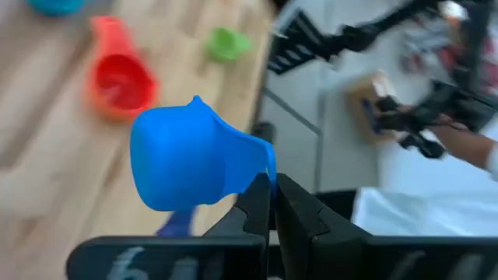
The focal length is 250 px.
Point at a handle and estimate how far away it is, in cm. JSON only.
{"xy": [110, 28], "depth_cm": 33.6}
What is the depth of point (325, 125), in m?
2.511
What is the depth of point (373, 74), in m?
2.839
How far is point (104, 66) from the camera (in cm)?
32.0
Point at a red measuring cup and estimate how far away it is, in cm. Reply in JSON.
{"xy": [121, 81], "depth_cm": 35.2}
